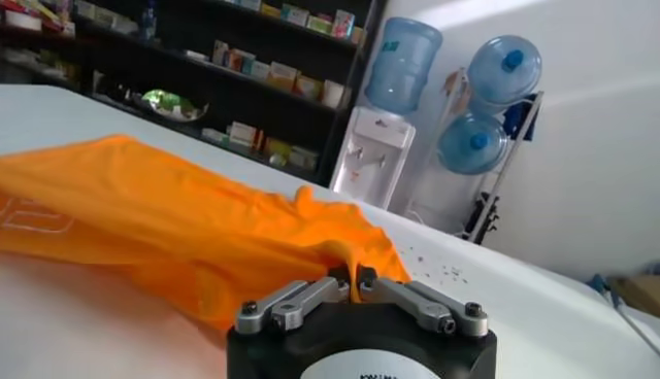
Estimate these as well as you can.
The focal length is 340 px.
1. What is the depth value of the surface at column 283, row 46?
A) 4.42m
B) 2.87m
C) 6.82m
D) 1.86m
D
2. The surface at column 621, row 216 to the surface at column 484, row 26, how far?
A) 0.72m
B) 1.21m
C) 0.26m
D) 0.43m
B
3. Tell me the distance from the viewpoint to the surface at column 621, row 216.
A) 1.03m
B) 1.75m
B
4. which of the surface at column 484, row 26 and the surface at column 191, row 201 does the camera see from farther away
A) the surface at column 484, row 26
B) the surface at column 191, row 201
A
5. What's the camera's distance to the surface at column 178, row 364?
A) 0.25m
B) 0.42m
A
